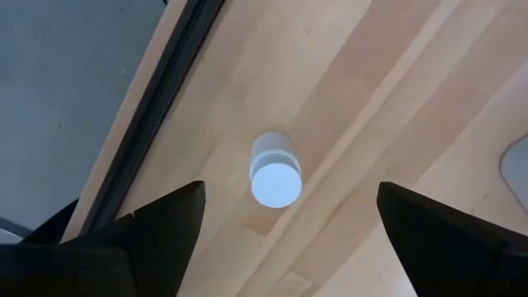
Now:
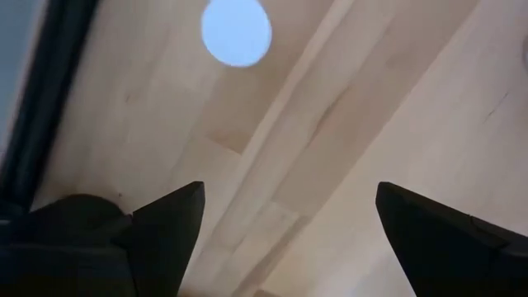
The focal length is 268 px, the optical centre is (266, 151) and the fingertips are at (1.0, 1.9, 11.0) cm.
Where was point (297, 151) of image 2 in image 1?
[312, 235]
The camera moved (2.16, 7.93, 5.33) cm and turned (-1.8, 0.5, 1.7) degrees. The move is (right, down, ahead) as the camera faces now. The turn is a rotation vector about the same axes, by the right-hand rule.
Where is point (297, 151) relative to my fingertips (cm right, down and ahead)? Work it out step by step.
Match in image 1: (312, 235)
Lens distortion: small
Without the rotation = (312, 235) rotated by (1.8, -0.5, -1.7) degrees = (312, 224)
Shift in y = 224 - 151 = 73 px
Pixels from centre = 224 - 151 = 73 px
Depth = (focal length * move down - pixels from centre * move ahead) / shift = (268 * 7.93 - 73 * 5.33) / 73 = (2125.24 - 389.09) / 73 = 1736.15 / 73 = 23.8 cm
Right of the camera = (x - centre x) * depth / focal length = (297 - 266) * 23.8 / 268 = 2.8 cm
Down from the camera = (y - centre y) * depth / focal length = (151 - 151) * 23.8 / 268 = 0.0 cm
Offset = (right, down, depth) - fingertips = (2.8, 0.0, 23.8) - (1.0, 1.9, 11.0) = (1.8, -1.9, 12.8) cm
If I closed now, would that point be between the fingertips? no
